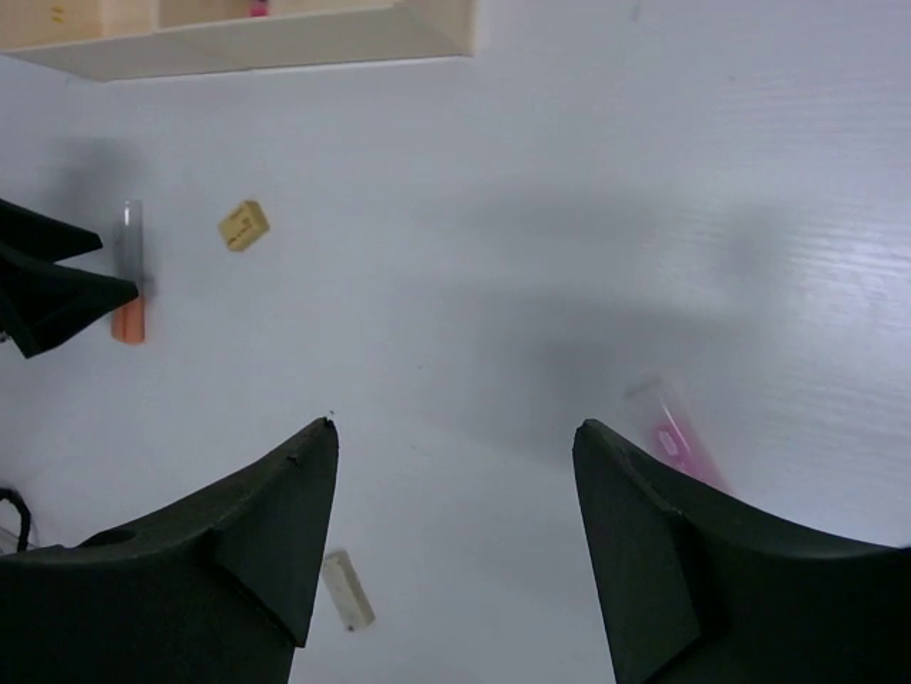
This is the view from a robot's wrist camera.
In the image, the sideways direction toward the eraser at (x=345, y=587) for the gripper is left.
To bring the tan block at (x=244, y=227) to the horizontal middle of the image, push it to the right.
In this shot, the vertical image direction of the tan block at (x=244, y=227) with respect to the eraser at (x=345, y=587) is up.
